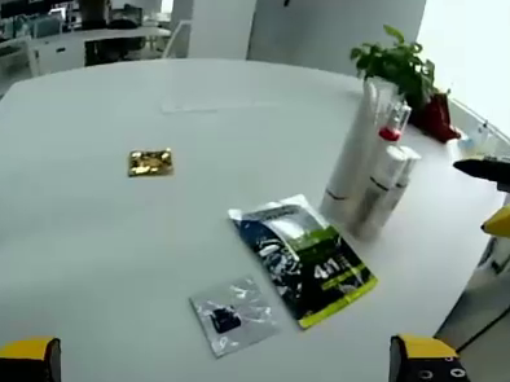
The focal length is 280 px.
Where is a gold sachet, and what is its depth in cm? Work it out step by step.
Pixel: (149, 162)
Endpoints: (129, 164), (173, 161)
Size in the image = sqrt((173 - 129)^2 + (164 - 161)^2) = 44 px
Real size ≈ 6.6 cm
Distance = focal length * real size / size in the image = 280 * 6.6 / 44 = 42.0 cm
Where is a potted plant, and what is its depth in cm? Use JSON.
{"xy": [395, 58], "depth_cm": 73.8}
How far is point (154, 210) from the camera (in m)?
0.319
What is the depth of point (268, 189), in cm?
37.8
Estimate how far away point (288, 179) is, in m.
0.407
